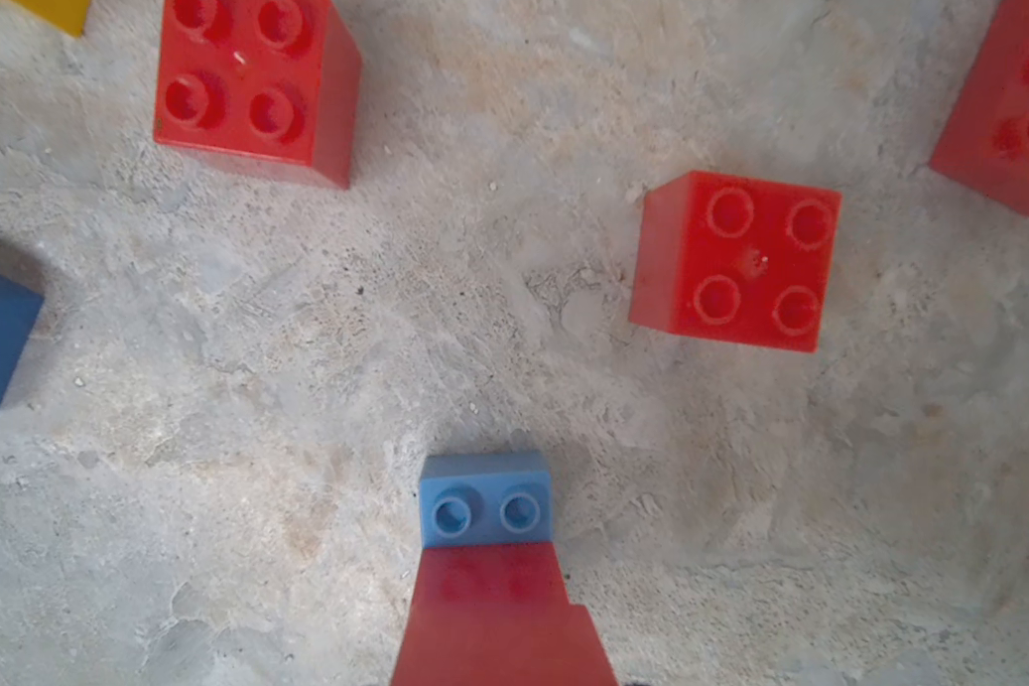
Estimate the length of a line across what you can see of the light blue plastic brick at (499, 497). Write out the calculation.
Real size ≈ 3.1 cm
Edge pixels: (420, 502), (551, 495)
Size in pixels = √((551 - 420)² + (502 - 495)²) = 131 px
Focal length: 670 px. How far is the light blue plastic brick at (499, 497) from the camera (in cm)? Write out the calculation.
Distance from the camera = focal length · real size / size in pixels = 670 · 3.1 / 131 = 15.9 cm
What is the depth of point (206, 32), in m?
0.125
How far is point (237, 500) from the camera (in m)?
0.177
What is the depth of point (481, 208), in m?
0.171
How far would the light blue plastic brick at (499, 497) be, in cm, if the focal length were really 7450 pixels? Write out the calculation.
Distance from the camera = focal length · real size / size in pixels = 7450 · 3.1 / 131 = 176.3 cm
